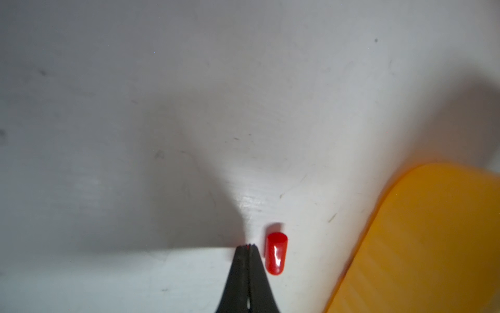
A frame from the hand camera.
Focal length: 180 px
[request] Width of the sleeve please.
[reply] 1.3 centimetres, roughly.
